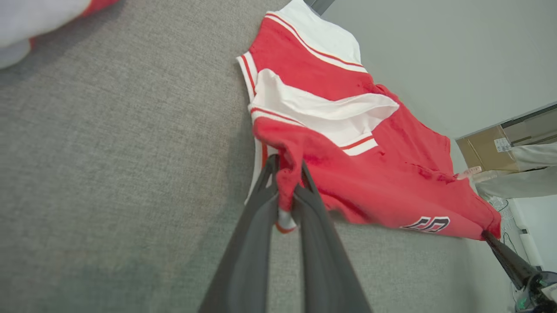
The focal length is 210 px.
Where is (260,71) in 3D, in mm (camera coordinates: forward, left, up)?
(175, 15, 66)

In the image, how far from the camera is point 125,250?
0.097m

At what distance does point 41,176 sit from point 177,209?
0.060m

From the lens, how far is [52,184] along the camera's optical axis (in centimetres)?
8.9

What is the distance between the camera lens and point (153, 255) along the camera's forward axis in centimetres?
10.3

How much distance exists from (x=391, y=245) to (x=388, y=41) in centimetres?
67.2

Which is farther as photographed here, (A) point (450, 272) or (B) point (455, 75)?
(B) point (455, 75)

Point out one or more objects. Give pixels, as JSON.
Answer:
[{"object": "red garment", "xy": [383, 182]}]

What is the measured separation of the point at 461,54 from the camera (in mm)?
674

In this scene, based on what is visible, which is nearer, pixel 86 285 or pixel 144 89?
pixel 86 285

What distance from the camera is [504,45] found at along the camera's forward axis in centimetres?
63.4

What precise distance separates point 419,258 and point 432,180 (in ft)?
0.380

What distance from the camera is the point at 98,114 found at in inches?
4.18

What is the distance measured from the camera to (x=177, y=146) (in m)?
0.124

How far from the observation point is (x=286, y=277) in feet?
0.460

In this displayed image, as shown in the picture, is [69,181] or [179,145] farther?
[179,145]

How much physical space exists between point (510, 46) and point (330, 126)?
898mm

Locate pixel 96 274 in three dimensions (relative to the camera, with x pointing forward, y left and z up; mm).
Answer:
(89, 81, -56)
